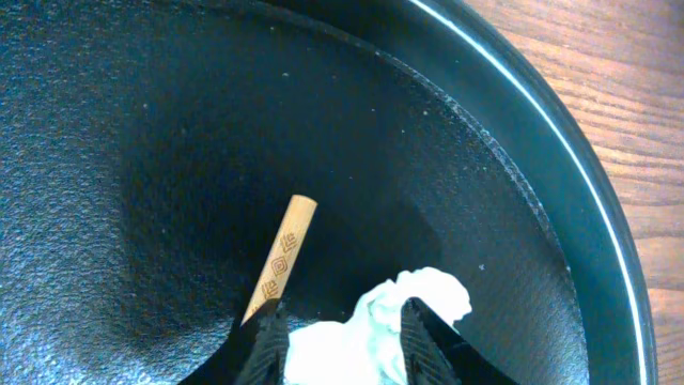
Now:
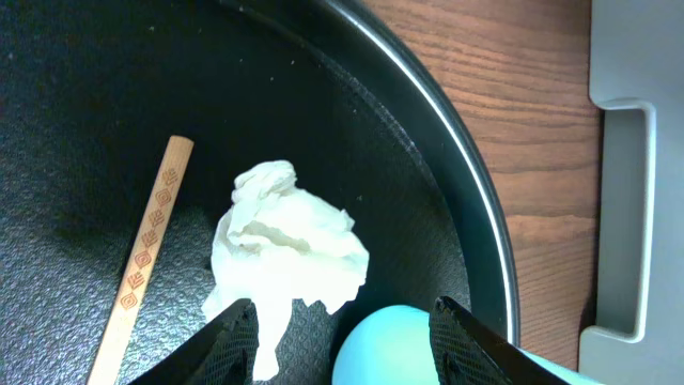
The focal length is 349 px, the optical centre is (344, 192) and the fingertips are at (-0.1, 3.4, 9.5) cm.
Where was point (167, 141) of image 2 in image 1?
[289, 200]
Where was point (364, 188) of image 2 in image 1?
[488, 257]
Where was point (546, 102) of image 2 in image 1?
[681, 157]
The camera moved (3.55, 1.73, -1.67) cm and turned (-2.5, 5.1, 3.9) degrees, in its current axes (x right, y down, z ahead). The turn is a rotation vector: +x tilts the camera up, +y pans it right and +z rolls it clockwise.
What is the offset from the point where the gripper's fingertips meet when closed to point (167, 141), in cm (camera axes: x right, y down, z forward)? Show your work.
Match in image 1: (289, 200)
Lens distortion: small
With the camera's turn undone = (289, 200) rotated by (2.5, -5.1, -3.9) degrees = (257, 190)
Parallax in x = 257 - 167 = 90 px
Pixels from centre = 257 - 344 = -87 px
Depth = (focal length * move right - pixels from centre * move ahead) / parallax = (349 * 3.55 - (-87) * (-1.67)) / 90 = (1238.95 - 145.29) / 90 = 1093.66 / 90 = 12.2 cm
Right of the camera = (x - centre x) * depth / focal length = (167 - 344) * 12.2 / 349 = -6.2 cm
Down from the camera = (y - centre y) * depth / focal length = (141 - 192) * 12.2 / 349 = -1.8 cm
From the fingertips = (right, down, depth) - fingertips = (-6.2, -1.8, 12.2) - (-0.1, 3.4, 9.5) = (-6.1, -5.2, 2.7) cm
Between the fingers? no
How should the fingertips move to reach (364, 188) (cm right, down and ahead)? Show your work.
Match in image 1: (488, 257)
Lens distortion: small
With the camera's turn undone = (488, 257) rotated by (2.5, -5.1, -3.9) degrees = (455, 231)
Parallax in x = 455 - 364 = 91 px
Pixels from centre = 455 - 344 = 111 px
Depth = (focal length * move right - pixels from centre * move ahead) / parallax = (349 * 3.55 - 111 * (-1.67)) / 91 = (1238.95 - (-185.37)) / 91 = 1424.32 / 91 = 15.7 cm
Right of the camera = (x - centre x) * depth / focal length = (364 - 344) * 15.7 / 349 = 0.9 cm
Down from the camera = (y - centre y) * depth / focal length = (188 - 192) * 15.7 / 349 = -0.2 cm
From the fingertips = (right, down, depth) - fingertips = (0.9, -0.2, 15.7) - (-0.1, 3.4, 9.5) = (1.0, -3.6, 6.2) cm
Between the fingers? no
